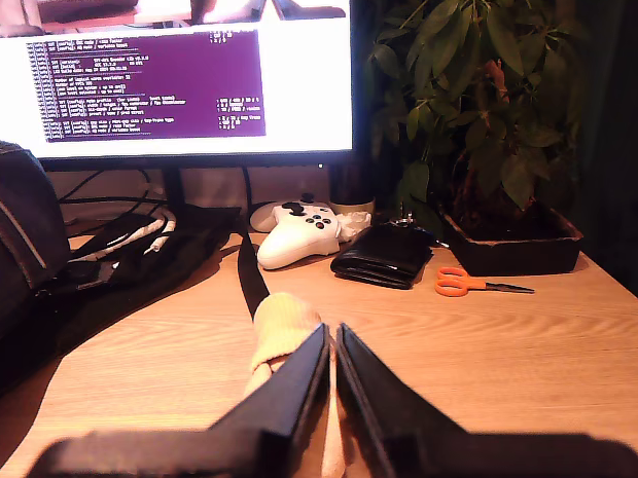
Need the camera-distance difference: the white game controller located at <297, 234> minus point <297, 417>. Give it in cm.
roughly 44.0 cm
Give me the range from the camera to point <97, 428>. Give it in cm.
roughly 32.0 cm
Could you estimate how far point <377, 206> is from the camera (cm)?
roughly 60.7 cm
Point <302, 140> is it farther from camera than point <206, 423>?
yep
